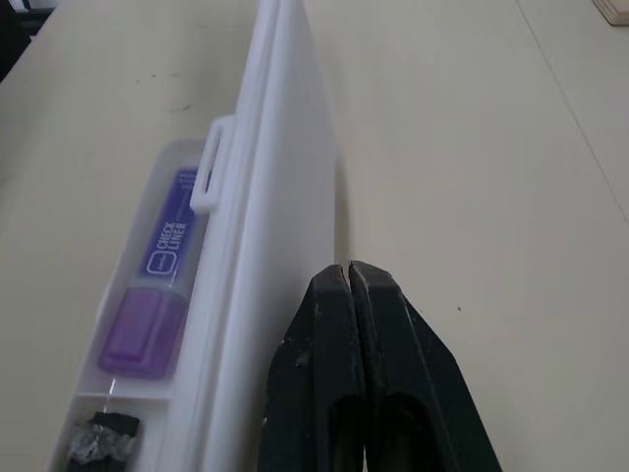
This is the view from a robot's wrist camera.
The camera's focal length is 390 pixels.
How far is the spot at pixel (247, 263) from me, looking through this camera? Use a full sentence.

The distance between the lens and the spot at pixel (247, 263) is 7.7 centimeters.

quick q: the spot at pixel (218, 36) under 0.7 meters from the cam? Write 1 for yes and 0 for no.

1

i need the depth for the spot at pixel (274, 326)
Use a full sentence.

In this image, the depth of the spot at pixel (274, 326) is roughly 8.2 centimeters.

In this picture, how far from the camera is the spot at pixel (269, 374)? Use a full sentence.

The spot at pixel (269, 374) appears at a camera distance of 6.2 centimeters.

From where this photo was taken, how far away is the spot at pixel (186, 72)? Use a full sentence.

Measured from the camera, the spot at pixel (186, 72) is 26.6 centimeters away.

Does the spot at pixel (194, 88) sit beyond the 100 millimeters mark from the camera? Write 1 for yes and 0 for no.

1

